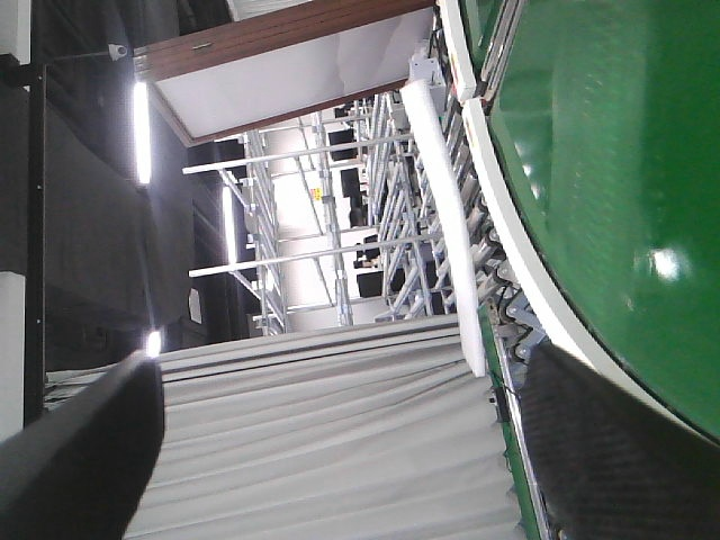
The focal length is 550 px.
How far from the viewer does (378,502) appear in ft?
7.150

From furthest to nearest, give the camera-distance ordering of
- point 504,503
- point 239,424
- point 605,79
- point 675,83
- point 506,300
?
point 239,424
point 504,503
point 506,300
point 605,79
point 675,83

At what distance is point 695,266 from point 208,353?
2139 mm

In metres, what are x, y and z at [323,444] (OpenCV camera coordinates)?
(-0.091, 0.808, 2.284)

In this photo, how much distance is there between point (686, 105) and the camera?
21.77 inches

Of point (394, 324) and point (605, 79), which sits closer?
point (605, 79)

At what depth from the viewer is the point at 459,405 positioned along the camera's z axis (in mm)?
2351

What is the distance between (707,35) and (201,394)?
224.6 centimetres

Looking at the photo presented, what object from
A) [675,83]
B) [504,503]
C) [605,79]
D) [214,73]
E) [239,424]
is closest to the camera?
[675,83]

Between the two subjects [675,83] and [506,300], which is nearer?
[675,83]

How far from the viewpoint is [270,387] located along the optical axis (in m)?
2.397

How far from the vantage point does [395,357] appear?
2.421 m

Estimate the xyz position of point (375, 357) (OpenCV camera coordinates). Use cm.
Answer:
(12.8, 47.7, 241.6)

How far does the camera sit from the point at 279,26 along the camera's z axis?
1870mm

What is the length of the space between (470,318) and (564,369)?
1.790 meters

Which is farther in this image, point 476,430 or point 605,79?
point 476,430

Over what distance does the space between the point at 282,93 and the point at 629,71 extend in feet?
5.429

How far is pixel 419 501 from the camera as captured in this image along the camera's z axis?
2185 millimetres

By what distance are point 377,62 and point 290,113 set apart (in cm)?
38.8

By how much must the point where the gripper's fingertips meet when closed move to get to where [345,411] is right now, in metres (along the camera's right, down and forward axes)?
(0.001, 0.662, 2.234)

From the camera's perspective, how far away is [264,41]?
74.19 inches

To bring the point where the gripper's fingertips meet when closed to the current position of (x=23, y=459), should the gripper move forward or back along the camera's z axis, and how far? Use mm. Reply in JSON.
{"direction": "back", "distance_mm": 46}

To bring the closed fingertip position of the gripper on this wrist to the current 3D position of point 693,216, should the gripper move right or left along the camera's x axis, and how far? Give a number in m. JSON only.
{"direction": "right", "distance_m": 0.357}

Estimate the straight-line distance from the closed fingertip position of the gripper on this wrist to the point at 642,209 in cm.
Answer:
65.9

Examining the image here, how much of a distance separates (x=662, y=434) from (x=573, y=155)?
0.833 meters

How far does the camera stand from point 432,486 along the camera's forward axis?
7.233 feet

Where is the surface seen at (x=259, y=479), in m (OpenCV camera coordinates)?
(-0.347, 0.934, 2.250)
